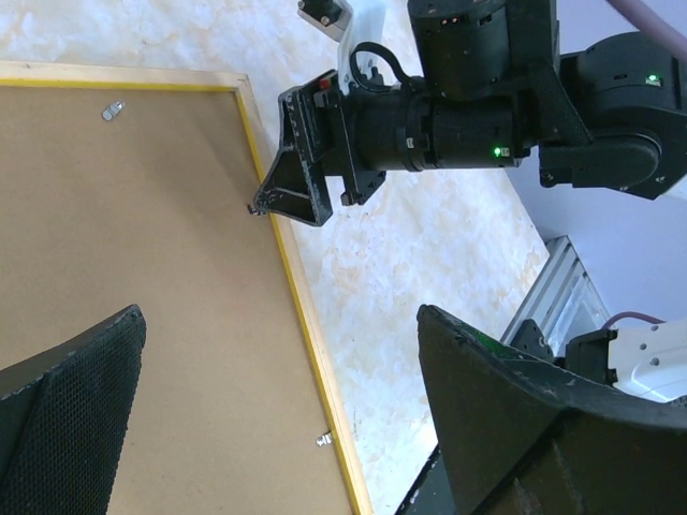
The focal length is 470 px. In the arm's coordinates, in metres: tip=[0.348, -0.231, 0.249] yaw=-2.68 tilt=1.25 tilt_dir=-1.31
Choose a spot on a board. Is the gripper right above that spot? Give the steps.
Board: at (41, 215)
Going straight down, the gripper lands at: (113, 370)
Gap right in the image ≈ -0.063 m
Gap up in the image ≈ 0.104 m
Image right, in the arm's axes = (cos(yaw), sin(yaw)) = (cos(-2.68), sin(-2.68)) = (-0.895, -0.445)
Image up, in the arm's axes = (-sin(yaw), cos(yaw)) = (0.445, -0.895)
Move = gap right × image right + gap up × image up = -0.063 × (-0.895, -0.445) + 0.104 × (0.445, -0.895) = (0.103, -0.065) m
Target = tip + move = (0.348, -0.231) + (0.103, -0.065) = (0.451, -0.296) m
Distance to move = √(0.103² + (-0.065)²) = 0.122 m
Lined up (within 0.02 m)? 0.122 ≥ 0.02, so no
